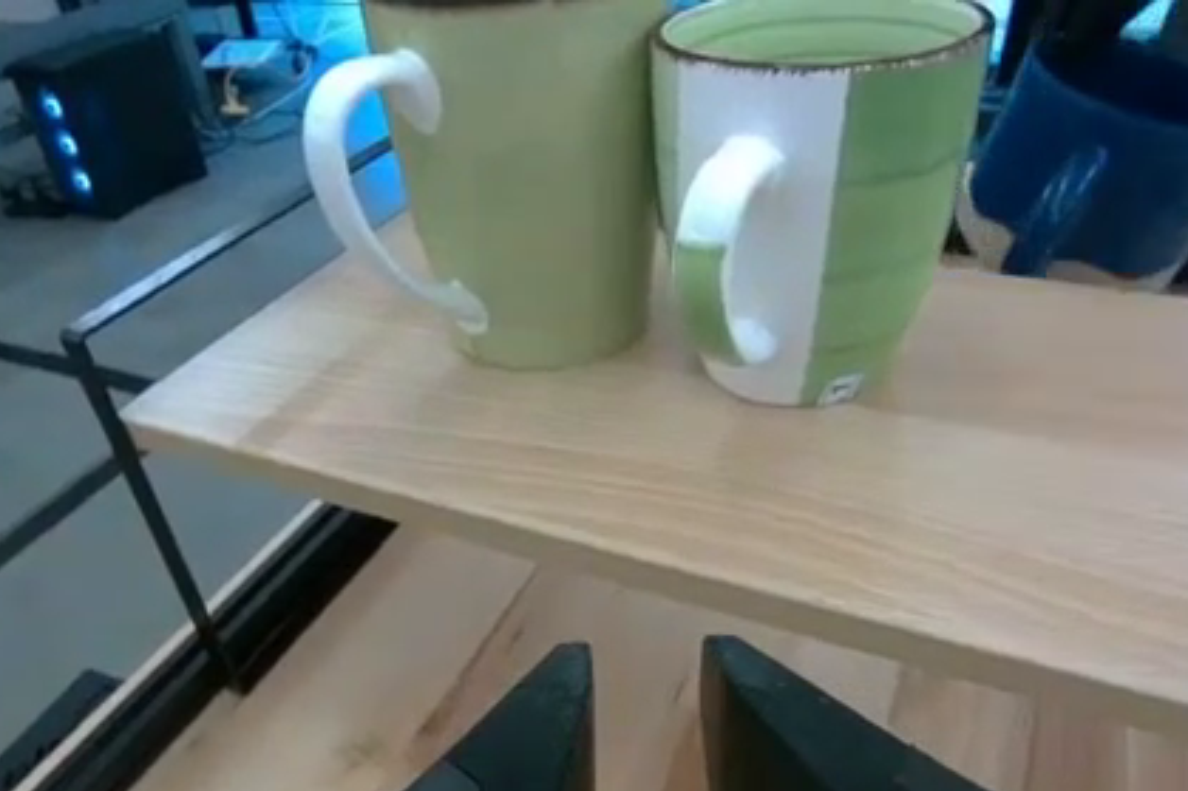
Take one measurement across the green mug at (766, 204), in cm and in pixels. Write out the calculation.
Real size: about 7.7 cm
Edges: (662, 204), (951, 204)
Size in pixels = 951 - 662 = 289 px
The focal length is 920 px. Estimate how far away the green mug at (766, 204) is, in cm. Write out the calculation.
Distance = focal length * real size / size in pixels = 920 * 7.7 / 289 = 24.5 cm
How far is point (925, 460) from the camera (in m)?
0.265
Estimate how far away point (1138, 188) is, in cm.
36.7
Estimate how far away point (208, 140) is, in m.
3.502
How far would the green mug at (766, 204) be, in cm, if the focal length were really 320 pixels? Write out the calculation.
Distance = focal length * real size / size in pixels = 320 * 7.7 / 289 = 8.5 cm
